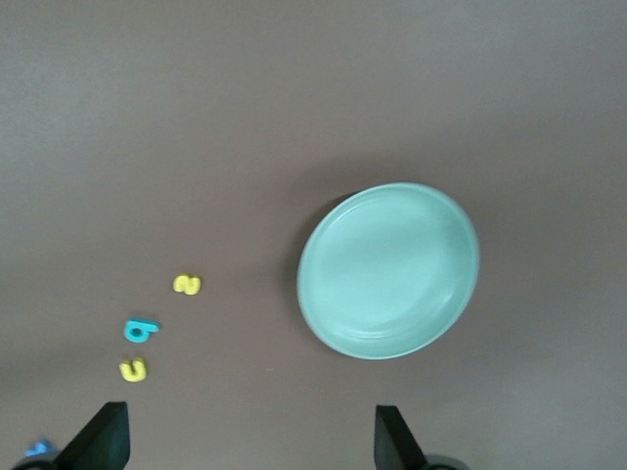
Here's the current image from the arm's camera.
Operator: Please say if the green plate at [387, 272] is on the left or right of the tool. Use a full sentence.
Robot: With respect to the fingers, the green plate at [387, 272] is located on the right.
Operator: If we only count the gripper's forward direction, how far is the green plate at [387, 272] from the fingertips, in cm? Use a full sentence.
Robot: The forward distance from the fingertips along the gripper's pointing direction to the green plate at [387, 272] is 30.3 centimeters.
